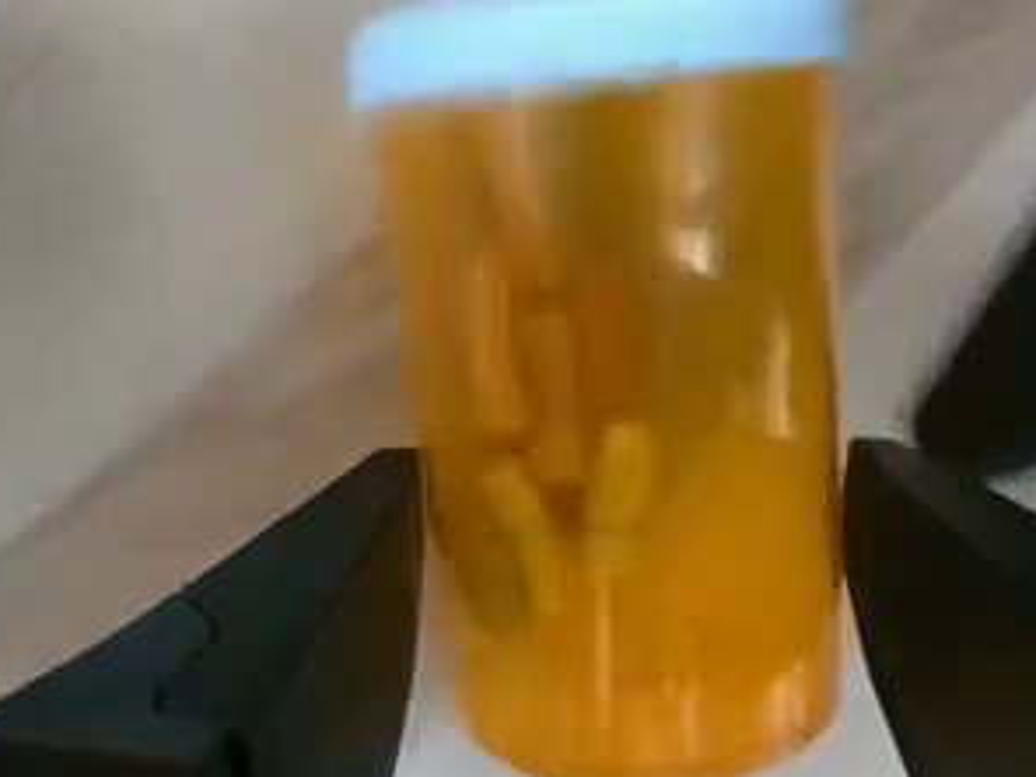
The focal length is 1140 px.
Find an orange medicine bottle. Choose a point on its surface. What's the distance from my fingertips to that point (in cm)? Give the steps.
Where the fingertips would meet: pixel (643, 488), depth: about 10.9 cm
Orange medicine bottle: pixel (614, 397), depth: about 9.3 cm
Forward = object depth - fingertip depth = 9.3 - 10.9 = -1.6 cm
Right of the fingertips: about -0.4 cm
Down from the fingertips: about -1.0 cm
Total distance = sqrt(forward^2 + right^2 + down^2) = sqrt((-1.6)^2 + (-0.4)^2 + (-1.0)^2) = 1.9 cm
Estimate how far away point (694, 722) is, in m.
0.10
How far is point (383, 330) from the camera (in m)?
0.12
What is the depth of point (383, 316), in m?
0.12
